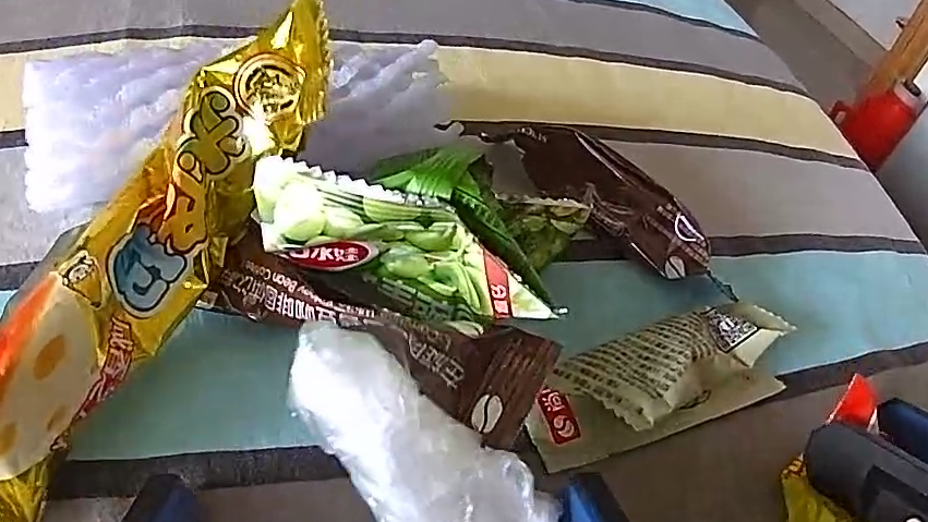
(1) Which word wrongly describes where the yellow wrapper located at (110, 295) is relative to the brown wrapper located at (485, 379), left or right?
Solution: right
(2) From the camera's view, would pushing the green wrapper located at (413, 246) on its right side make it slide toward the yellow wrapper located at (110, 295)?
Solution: yes
